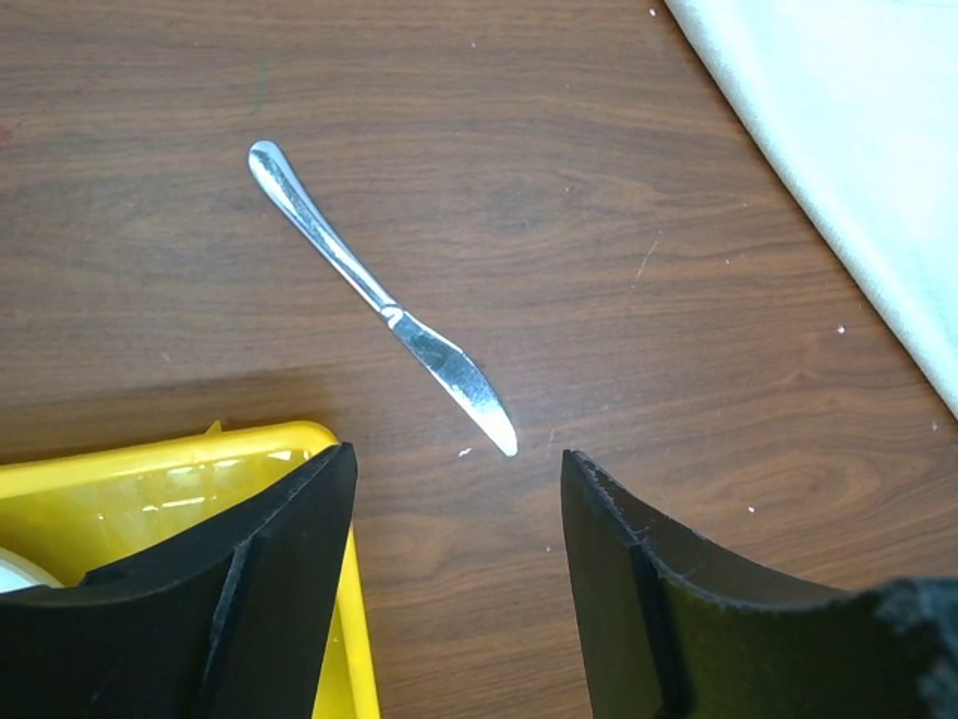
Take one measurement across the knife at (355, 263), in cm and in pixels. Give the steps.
Actual span ≈ 22.1 cm
Edge pixels: (251, 148), (517, 441)
Span in pixels = √((517 − 251)² + (441 − 148)²) = 396 px
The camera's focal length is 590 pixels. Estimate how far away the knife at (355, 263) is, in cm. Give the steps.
Distance = focal length × actual span / span in pixels = 590 × 22.1 / 396 = 32.9 cm
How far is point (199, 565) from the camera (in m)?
0.08
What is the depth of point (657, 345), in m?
0.37
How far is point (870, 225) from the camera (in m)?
0.40
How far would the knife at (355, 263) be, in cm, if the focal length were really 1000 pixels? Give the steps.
Distance = focal length × actual span / span in pixels = 1000 × 22.1 / 396 = 55.8 cm
